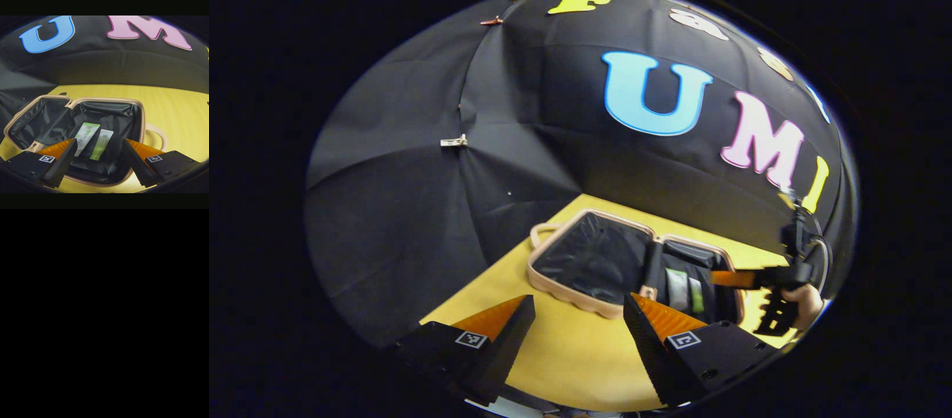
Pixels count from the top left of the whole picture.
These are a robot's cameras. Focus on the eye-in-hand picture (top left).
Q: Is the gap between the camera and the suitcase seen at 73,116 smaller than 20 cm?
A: no
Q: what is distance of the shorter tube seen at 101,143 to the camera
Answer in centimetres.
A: 23.2 cm
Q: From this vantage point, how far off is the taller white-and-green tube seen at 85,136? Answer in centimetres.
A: 24.4 cm
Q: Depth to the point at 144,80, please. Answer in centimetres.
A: 42.8 cm
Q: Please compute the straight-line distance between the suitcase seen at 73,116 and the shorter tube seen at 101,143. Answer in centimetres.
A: 14.7 cm
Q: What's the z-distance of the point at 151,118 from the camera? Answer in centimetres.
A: 30.6 cm
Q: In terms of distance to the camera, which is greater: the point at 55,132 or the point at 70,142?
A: the point at 55,132
